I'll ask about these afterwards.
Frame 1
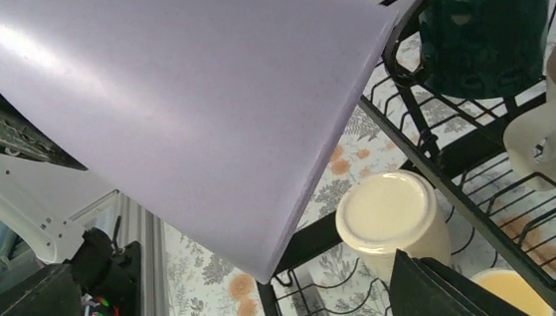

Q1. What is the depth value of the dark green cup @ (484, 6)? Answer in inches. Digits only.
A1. 11.6

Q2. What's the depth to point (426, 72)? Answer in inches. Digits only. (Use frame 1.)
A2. 13.9

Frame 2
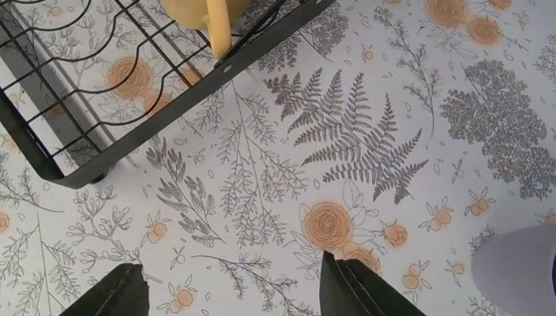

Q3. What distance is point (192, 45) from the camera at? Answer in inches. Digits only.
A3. 14.9

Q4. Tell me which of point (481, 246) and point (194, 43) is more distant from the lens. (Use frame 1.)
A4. point (481, 246)

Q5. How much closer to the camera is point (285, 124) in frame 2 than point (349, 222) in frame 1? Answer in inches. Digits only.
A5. 3.0

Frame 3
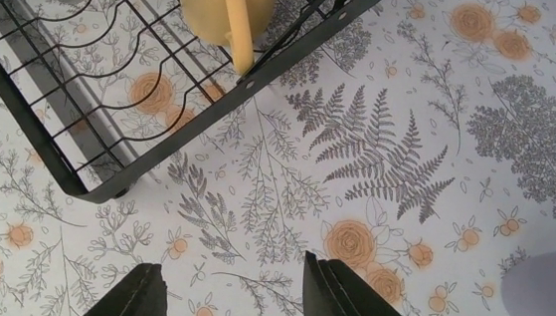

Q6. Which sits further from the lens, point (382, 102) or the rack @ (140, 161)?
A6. point (382, 102)

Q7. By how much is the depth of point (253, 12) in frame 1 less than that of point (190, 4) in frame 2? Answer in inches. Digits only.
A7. 9.0

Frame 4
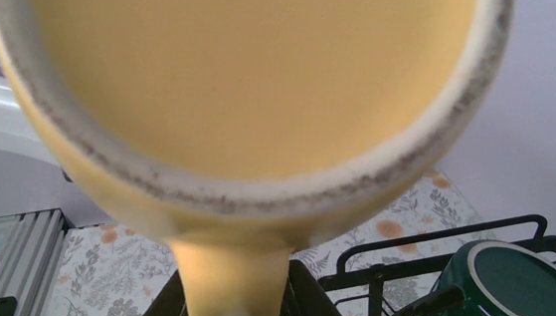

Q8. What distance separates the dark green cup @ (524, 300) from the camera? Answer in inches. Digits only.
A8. 10.6

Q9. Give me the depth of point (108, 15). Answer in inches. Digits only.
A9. 2.1

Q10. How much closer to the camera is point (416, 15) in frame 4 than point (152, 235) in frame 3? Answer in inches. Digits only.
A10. 11.4

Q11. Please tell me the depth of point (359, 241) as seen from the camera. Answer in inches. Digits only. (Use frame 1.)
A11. 17.0

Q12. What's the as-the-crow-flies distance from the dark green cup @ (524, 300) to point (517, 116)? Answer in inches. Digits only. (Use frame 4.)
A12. 15.9

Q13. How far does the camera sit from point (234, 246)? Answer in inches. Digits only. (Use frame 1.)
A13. 3.6

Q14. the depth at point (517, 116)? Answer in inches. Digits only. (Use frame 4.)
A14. 23.8

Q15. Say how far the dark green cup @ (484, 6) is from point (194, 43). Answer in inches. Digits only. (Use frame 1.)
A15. 10.7

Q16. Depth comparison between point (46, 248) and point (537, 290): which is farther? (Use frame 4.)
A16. point (46, 248)

